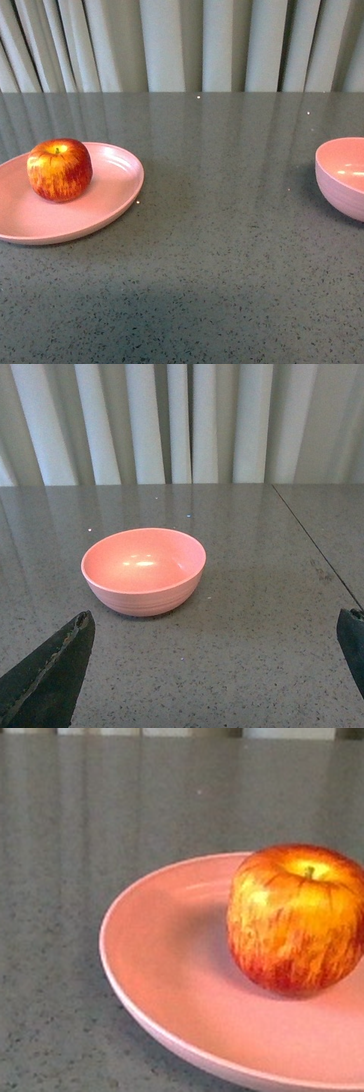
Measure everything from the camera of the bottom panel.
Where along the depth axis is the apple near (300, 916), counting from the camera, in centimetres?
about 31.4 centimetres
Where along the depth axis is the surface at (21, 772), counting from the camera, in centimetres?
about 60.9 centimetres
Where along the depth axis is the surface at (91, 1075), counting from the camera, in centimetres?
about 30.2 centimetres
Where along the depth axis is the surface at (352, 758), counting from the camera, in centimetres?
about 68.6 centimetres
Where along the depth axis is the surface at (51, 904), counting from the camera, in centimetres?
about 42.0 centimetres
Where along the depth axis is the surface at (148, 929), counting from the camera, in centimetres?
about 37.8 centimetres
